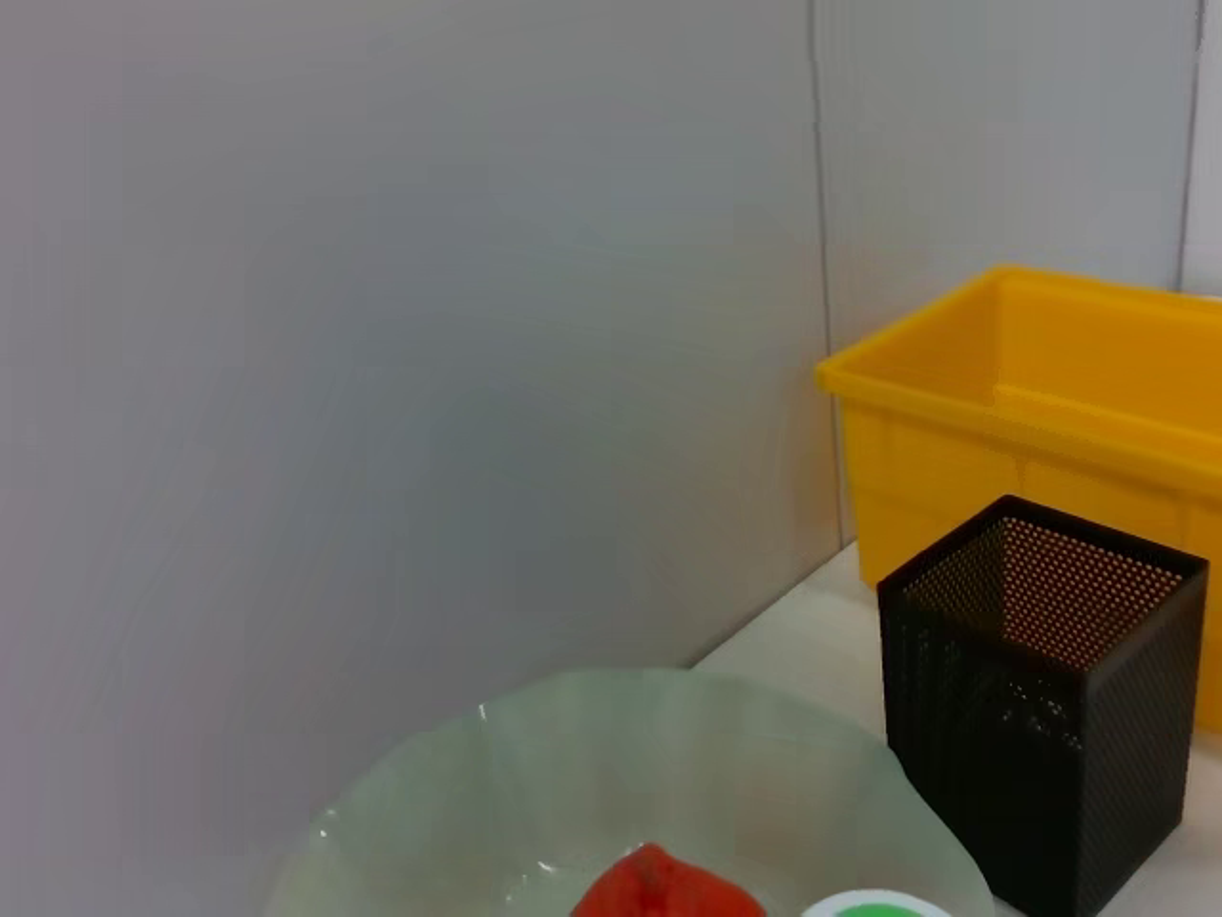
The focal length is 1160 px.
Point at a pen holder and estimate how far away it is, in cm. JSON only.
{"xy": [1041, 709], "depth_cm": 33.9}
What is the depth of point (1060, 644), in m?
0.407
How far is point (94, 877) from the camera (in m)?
0.346
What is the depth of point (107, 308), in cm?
30.6
